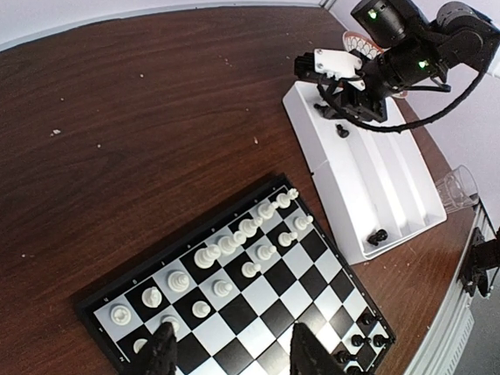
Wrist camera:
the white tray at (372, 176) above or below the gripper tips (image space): above
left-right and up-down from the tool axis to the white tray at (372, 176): 213 millimetres to the right, 73 millimetres down
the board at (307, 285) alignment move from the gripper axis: 84 millimetres to the right, 145 millimetres down
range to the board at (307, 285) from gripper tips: 242 millimetres
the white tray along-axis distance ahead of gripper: 325 millimetres
